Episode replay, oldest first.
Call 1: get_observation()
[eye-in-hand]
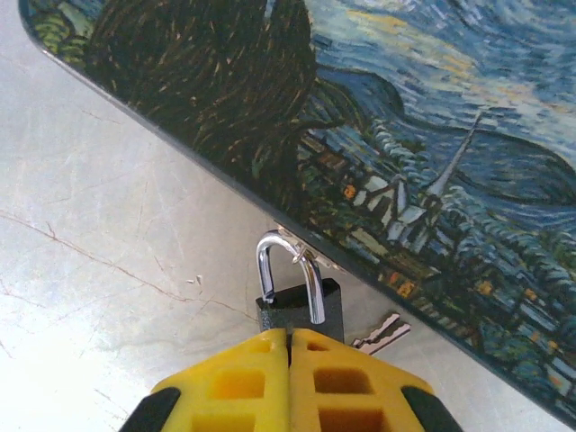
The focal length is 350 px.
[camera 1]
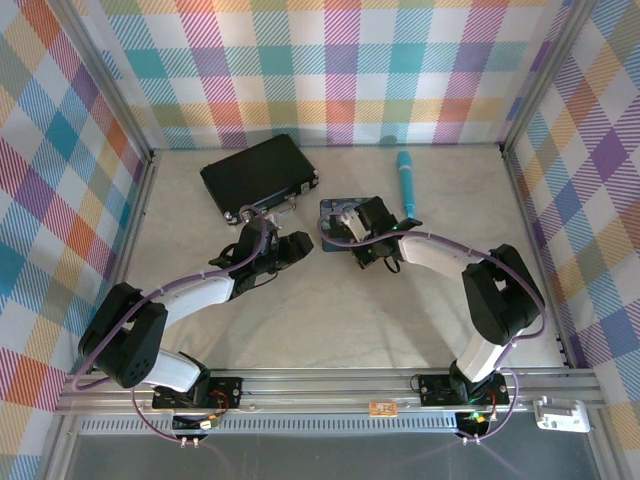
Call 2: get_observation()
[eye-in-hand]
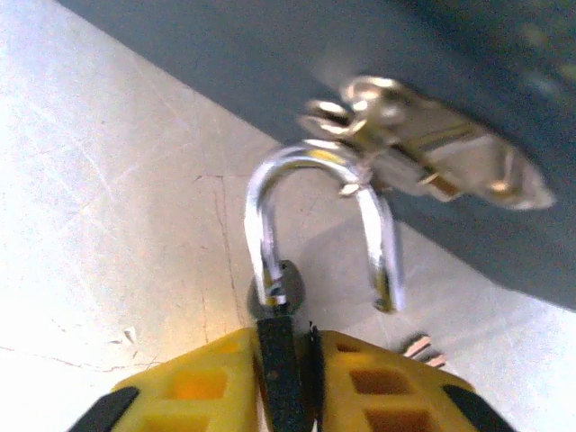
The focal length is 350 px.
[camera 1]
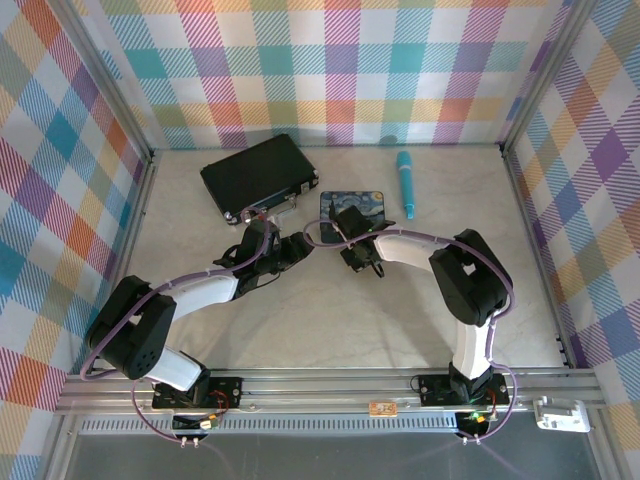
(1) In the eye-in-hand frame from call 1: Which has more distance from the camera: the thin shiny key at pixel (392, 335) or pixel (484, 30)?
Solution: the thin shiny key at pixel (392, 335)
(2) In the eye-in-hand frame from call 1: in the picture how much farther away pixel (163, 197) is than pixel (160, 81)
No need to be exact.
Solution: roughly 0.07 meters
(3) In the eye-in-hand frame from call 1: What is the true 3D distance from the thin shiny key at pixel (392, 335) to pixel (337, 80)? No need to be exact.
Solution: roughly 0.11 meters
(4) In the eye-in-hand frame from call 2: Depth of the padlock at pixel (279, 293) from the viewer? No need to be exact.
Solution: roughly 0.07 meters
